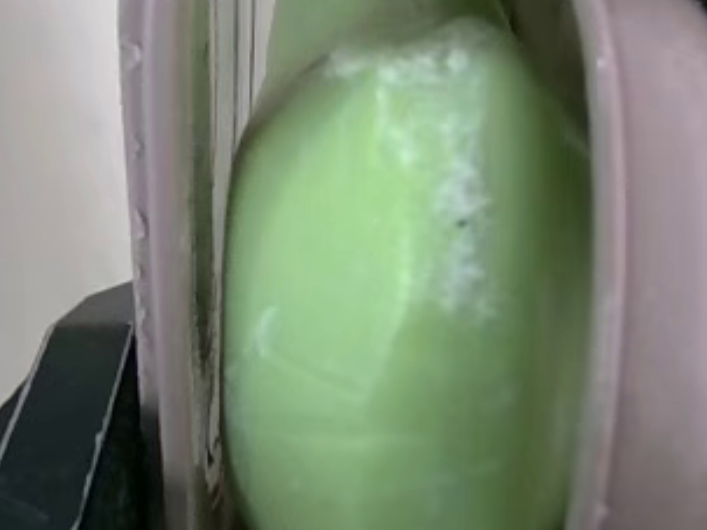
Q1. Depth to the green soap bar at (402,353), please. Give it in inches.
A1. I'd estimate 2.2 inches.

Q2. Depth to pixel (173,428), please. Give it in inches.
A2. I'd estimate 2.6 inches.

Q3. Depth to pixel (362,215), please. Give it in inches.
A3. I'd estimate 2.2 inches.

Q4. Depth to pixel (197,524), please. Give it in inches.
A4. I'd estimate 2.7 inches.

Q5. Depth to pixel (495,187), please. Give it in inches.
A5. I'd estimate 2.2 inches.

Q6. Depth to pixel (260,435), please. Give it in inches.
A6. I'd estimate 2.4 inches.

